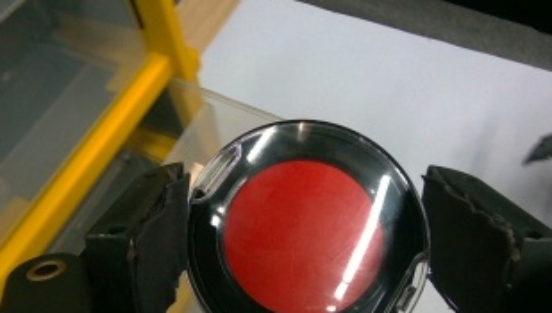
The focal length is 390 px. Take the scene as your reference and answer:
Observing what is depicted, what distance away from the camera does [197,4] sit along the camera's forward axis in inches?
22.18

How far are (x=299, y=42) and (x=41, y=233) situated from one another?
410 millimetres

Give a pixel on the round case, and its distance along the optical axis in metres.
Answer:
(297, 233), 0.084 metres

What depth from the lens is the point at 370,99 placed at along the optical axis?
44.8cm

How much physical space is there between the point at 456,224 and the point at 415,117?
1.227 feet

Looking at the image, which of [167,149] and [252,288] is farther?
[167,149]

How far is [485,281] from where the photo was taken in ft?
0.24

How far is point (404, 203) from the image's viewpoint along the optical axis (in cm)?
8.7

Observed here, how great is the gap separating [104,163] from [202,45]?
36.8 cm

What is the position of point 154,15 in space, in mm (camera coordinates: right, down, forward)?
(-54, -62, 174)

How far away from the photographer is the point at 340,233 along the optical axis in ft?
0.28

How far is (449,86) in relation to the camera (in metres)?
0.46

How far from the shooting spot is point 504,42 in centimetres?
125.8

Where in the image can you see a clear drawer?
(197, 113)

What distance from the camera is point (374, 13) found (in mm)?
1358

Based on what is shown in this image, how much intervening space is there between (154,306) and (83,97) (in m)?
0.12

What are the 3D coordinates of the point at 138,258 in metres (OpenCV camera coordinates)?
(-0.024, 0.018, 0.066)

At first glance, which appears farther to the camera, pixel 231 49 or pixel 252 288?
pixel 231 49

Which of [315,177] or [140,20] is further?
[140,20]
